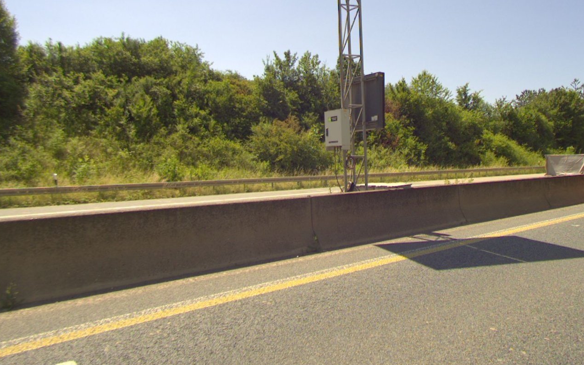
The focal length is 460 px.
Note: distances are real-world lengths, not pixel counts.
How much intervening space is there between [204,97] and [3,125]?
13639 millimetres

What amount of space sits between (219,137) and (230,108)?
11.6 feet

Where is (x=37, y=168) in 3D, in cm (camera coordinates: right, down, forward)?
(-1334, -75, 2511)

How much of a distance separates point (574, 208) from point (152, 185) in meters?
19.1

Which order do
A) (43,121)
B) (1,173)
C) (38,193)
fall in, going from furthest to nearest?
(43,121) > (1,173) > (38,193)

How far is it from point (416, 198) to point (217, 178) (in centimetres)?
1903

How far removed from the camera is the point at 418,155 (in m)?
44.2

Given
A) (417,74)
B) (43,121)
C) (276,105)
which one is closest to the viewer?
(43,121)

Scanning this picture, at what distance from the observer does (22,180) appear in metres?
24.3

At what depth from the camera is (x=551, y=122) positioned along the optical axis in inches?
2566

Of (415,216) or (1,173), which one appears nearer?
(415,216)

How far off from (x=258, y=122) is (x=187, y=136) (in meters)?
6.77

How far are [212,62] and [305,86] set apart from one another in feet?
28.5

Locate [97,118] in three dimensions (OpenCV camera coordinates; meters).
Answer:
(-12.49, -4.01, 30.26)

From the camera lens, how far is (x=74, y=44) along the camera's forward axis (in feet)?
111

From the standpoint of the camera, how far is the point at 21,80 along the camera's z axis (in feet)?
103

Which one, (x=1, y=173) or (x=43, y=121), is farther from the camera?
(x=43, y=121)

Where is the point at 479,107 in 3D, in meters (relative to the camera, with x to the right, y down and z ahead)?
(23.97, -9.13, 56.13)

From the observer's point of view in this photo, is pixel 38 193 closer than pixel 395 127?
Yes

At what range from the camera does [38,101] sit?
29616mm

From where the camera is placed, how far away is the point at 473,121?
52.6 metres

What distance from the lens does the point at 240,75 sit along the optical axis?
41372mm

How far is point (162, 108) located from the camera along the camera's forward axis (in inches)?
1316
